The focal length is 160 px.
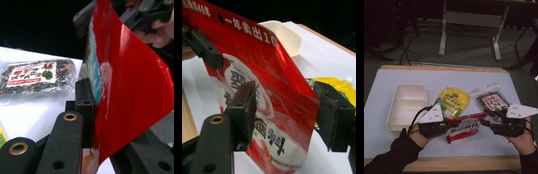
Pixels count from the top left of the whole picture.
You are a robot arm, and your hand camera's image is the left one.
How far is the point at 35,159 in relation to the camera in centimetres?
5.5

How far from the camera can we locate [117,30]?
0.227 feet

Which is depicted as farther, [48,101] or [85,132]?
[48,101]

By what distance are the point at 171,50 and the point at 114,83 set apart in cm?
25.7

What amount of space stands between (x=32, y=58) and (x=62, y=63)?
134 mm

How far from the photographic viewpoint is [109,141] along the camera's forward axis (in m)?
0.068

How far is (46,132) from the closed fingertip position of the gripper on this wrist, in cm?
21.1

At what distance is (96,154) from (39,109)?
11.06 inches

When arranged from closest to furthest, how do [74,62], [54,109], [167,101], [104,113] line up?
[167,101] → [104,113] → [54,109] → [74,62]

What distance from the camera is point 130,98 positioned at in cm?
6.1

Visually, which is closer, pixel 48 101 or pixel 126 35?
pixel 126 35

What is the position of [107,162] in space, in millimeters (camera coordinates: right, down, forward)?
(34, 125, 262)

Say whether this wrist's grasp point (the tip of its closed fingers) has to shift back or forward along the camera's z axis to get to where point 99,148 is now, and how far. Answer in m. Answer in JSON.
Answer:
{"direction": "back", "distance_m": 0.038}

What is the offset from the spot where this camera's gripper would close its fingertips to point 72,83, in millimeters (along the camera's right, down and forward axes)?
(-36, -15, 250)

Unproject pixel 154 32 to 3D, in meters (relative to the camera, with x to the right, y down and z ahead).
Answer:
(0.096, -0.077, 0.232)

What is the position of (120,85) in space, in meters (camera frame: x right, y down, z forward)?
(0.013, -0.001, 0.064)

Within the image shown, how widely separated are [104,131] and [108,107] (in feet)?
0.036

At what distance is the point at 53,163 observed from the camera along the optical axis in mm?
49

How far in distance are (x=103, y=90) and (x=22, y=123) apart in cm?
27.2

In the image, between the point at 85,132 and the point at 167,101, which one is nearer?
the point at 167,101

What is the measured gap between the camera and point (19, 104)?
1.119ft

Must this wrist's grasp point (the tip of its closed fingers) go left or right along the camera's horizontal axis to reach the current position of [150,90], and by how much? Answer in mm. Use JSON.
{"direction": "right", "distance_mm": 21}

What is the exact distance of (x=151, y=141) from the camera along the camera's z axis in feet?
0.208

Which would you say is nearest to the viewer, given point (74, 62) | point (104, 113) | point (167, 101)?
point (167, 101)

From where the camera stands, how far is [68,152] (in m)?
0.054

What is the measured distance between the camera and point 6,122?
0.988ft
